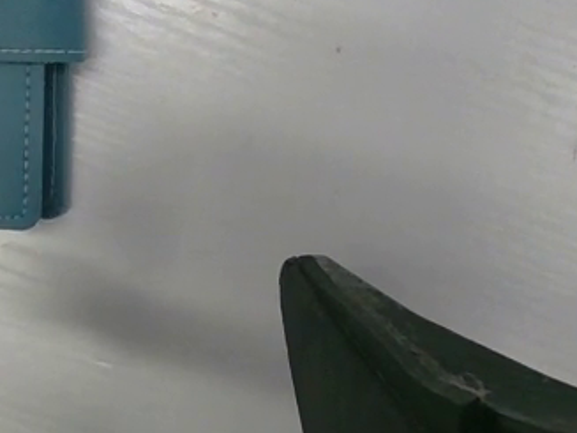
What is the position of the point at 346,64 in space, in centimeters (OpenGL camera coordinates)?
(1.4, 3.9, -20.2)

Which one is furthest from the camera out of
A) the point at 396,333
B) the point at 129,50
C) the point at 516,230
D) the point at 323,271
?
the point at 516,230

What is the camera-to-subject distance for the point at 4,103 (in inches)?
6.96

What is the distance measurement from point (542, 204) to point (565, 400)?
0.137 meters

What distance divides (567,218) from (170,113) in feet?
0.352

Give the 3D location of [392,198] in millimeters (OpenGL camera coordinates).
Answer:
(26, 5, -210)

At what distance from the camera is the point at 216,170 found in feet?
0.663

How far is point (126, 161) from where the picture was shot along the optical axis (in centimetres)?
19.9

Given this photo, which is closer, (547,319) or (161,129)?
(161,129)

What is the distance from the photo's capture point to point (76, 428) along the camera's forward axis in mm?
210

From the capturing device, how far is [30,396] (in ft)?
0.677

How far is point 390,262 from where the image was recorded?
0.213 m

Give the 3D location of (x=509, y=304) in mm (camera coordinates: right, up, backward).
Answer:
(57, -23, -219)

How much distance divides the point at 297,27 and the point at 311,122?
0.025 meters

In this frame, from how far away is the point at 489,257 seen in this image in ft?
0.708

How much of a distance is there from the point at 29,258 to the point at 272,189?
68mm

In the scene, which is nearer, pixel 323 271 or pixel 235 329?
pixel 323 271

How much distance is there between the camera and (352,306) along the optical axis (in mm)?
115

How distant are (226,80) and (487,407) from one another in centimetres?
13.5

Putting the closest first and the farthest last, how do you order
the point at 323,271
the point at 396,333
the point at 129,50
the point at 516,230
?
the point at 396,333
the point at 323,271
the point at 129,50
the point at 516,230

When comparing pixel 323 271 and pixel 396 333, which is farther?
pixel 323 271

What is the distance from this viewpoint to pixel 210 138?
201 millimetres
